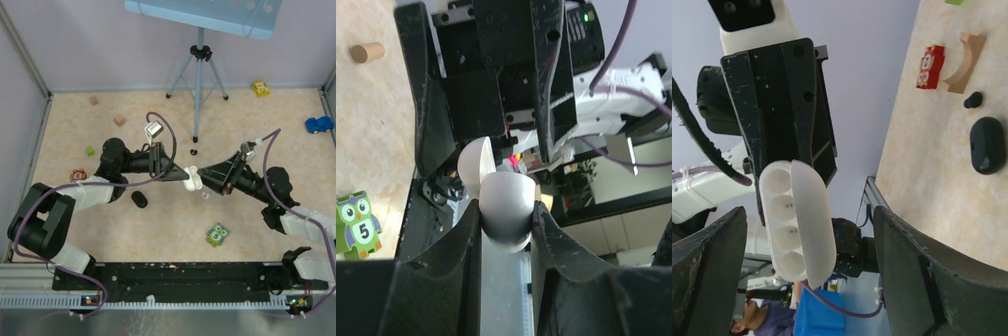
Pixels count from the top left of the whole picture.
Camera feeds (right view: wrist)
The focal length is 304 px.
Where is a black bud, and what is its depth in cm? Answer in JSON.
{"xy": [973, 99], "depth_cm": 37.9}
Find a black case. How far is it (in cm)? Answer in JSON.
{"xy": [988, 145], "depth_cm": 32.2}
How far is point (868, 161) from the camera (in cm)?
82.1
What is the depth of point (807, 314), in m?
0.804
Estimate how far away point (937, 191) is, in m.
0.455
